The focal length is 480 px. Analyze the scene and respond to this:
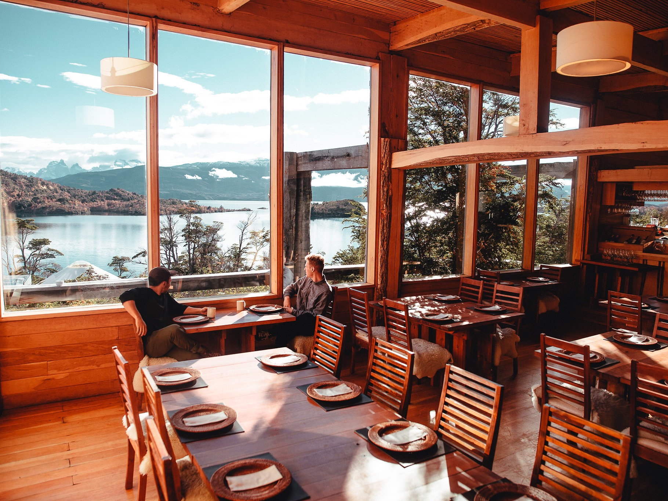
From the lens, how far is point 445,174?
659cm

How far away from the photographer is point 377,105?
586 centimetres

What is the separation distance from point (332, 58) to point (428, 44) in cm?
139

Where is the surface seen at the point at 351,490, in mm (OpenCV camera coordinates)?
(67, 890, 1764)

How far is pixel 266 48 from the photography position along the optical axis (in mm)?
5240

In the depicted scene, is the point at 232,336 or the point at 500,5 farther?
the point at 232,336

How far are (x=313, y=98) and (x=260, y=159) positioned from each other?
40.0 inches

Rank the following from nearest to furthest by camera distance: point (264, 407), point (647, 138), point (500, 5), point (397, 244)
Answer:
point (264, 407) → point (647, 138) → point (500, 5) → point (397, 244)

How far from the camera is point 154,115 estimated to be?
4673mm

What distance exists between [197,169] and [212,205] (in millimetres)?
416

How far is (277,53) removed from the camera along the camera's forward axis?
5194mm

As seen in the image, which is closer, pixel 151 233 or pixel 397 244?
pixel 151 233

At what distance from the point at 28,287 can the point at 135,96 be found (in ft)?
6.49

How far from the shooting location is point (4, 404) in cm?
416

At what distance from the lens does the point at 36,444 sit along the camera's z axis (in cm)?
357

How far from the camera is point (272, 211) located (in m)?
5.35

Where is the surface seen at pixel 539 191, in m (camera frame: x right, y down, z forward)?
(3.25, -0.93, 7.43)

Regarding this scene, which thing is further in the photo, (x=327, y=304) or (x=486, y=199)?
(x=486, y=199)

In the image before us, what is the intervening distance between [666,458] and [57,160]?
17.0 feet

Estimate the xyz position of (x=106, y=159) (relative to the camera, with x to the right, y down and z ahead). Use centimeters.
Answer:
(-218, -88, 463)

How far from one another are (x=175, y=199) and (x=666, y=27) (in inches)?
232

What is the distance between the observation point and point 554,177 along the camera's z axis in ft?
24.9

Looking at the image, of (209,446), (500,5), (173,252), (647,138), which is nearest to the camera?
(209,446)
